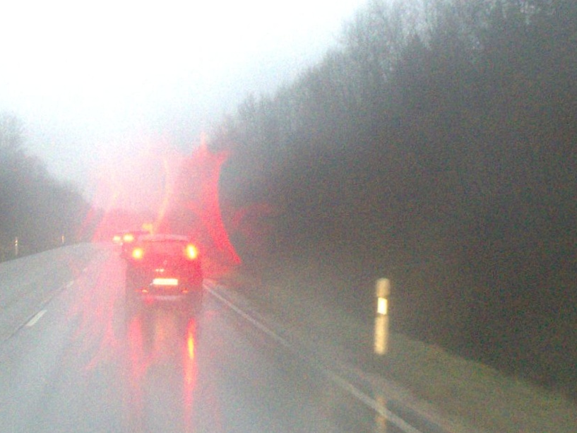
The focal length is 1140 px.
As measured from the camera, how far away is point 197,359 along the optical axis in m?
23.5

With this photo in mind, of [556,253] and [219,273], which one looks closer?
[556,253]

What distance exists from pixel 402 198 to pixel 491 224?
6.19 m

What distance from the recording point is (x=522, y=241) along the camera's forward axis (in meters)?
20.9

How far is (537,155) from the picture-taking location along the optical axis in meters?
21.0

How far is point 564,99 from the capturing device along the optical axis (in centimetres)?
2356

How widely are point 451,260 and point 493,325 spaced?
2575 mm

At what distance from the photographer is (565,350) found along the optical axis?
20.4 meters

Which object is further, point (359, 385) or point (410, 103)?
point (410, 103)

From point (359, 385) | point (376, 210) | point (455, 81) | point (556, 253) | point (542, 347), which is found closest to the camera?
point (359, 385)

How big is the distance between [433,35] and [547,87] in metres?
8.20

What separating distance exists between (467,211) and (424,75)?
23.5 feet

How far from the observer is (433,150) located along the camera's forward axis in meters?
31.1

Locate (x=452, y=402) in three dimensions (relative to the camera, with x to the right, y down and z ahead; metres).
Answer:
(1.47, 1.61, 10.57)

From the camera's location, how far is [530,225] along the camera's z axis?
20.9 m

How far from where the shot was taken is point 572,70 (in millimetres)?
23769

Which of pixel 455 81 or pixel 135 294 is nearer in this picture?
pixel 135 294

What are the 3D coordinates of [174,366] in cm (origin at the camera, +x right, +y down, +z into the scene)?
(-236, 295, 2340)

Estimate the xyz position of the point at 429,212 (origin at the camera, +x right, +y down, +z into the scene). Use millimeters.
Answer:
(3210, -93, 26906)

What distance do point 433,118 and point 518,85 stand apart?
10231 millimetres

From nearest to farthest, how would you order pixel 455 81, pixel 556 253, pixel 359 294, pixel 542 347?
pixel 359 294
pixel 556 253
pixel 542 347
pixel 455 81

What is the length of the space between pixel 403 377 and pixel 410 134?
18.6 meters

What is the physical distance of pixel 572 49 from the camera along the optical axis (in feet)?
77.6
